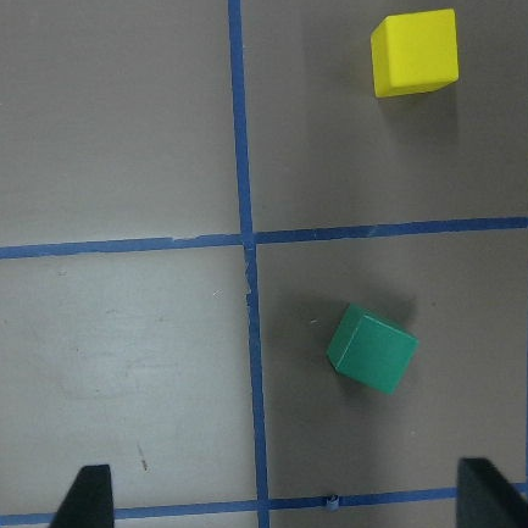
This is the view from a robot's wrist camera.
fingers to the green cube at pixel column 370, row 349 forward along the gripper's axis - 27.2 cm
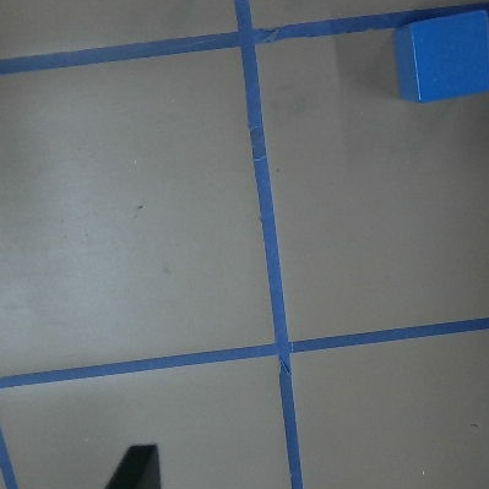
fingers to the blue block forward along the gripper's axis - 21.2 cm
